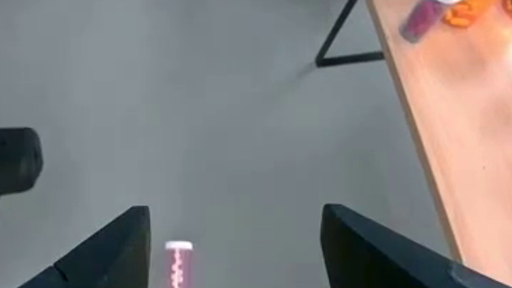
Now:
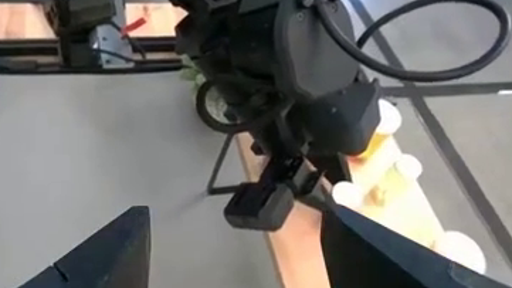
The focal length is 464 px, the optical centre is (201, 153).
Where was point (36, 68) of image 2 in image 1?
out of view
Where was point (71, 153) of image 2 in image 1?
[158, 21]
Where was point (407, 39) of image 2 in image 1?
out of view
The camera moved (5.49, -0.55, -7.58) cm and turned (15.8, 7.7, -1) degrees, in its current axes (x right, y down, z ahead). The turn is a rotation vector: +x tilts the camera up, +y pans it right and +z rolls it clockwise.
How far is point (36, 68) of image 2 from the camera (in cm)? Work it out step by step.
Match in image 1: out of view, so can't triangulate
Depth ≈ 71.7 cm
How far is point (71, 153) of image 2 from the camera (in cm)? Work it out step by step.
Match in image 1: (158, 21)
Lens distortion: small
Without the rotation = (158, 21) rotated by (-15.8, -7.7, 1) degrees = (98, 150)
Parallax in x = 98 − 71 = 27 px
Pixels from centre = 98 − 201 = -103 px
Depth = (focal length × move right − pixels from centre × move ahead) / parallax = (464 × 5.49 − (-103) × (-7.58)) / 27 = (2547.36 − 780.74) / 27 = 1766.62 / 27 = 65.4 cm
